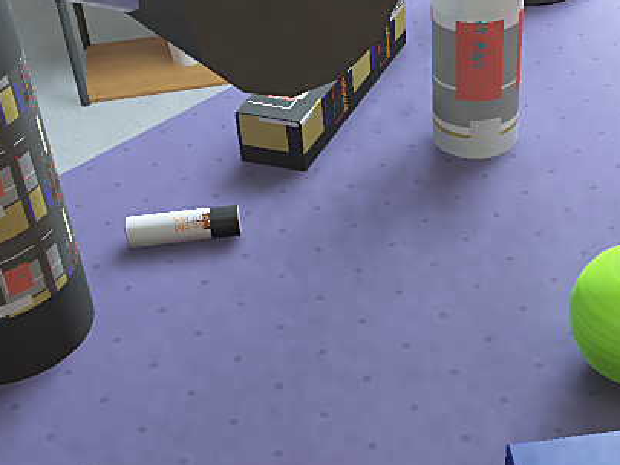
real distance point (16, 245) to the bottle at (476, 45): 0.291 m.
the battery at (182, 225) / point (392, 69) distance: 0.248 m.
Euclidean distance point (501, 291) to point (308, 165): 0.171 m.
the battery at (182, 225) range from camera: 0.578 m.
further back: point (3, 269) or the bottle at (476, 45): The bottle at (476, 45).
